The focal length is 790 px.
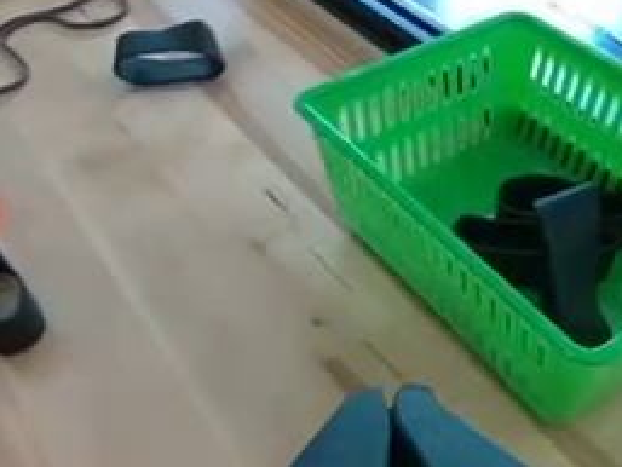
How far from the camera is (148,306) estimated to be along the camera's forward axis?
30.0 centimetres

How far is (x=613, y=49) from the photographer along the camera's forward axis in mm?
2025

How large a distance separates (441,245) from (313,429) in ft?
0.243

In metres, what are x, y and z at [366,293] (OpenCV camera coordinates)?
(0.021, 0.023, 0.298)

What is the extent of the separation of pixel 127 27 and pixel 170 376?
0.848ft

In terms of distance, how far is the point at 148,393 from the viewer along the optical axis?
0.886 feet

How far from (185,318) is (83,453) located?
0.209 ft

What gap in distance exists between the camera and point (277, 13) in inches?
18.20

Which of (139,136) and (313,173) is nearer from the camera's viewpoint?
(313,173)

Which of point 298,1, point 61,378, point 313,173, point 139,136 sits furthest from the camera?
point 298,1

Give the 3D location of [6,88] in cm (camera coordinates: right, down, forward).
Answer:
(-16.0, -7.6, 42.0)

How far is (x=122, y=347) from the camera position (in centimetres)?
28.6

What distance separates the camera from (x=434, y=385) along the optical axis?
10.42 inches

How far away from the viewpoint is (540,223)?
0.253 metres

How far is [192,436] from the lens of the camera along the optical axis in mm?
256

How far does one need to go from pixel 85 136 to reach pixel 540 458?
0.849 ft

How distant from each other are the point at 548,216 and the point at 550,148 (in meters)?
0.092

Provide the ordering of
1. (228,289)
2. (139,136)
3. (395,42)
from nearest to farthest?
1. (228,289)
2. (139,136)
3. (395,42)

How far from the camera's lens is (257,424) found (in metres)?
0.258

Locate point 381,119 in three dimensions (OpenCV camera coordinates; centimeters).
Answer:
(2.8, -4.5, 31.6)

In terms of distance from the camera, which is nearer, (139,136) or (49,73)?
(139,136)

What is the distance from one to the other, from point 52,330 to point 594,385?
0.193 metres
